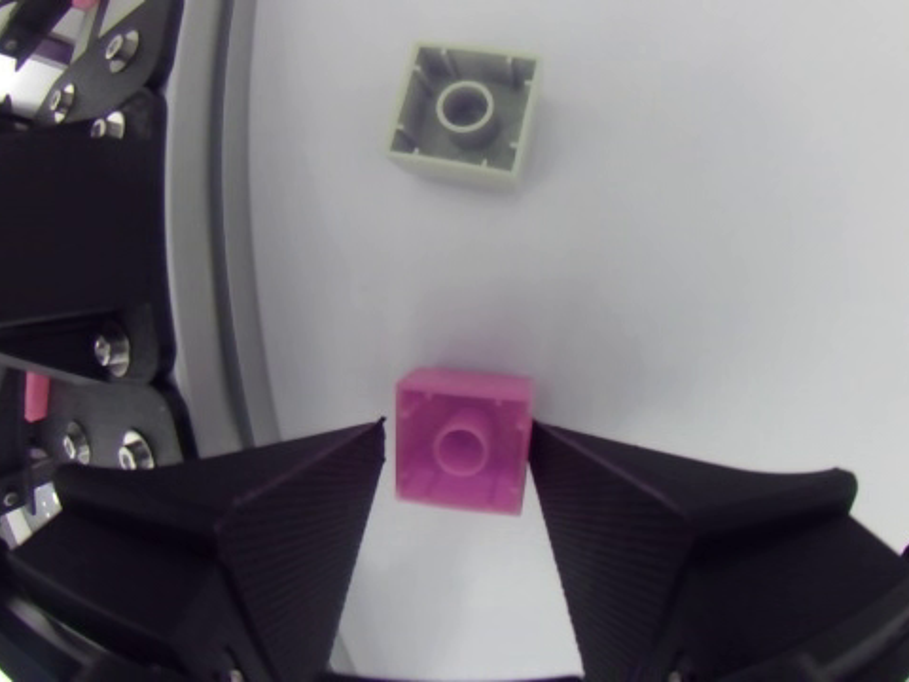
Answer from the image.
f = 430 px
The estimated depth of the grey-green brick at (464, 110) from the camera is 9.7 cm.
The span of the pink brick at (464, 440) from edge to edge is 3.7 cm.
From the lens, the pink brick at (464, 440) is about 11.4 cm away.
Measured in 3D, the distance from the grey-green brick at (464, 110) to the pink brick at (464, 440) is 8.6 cm.
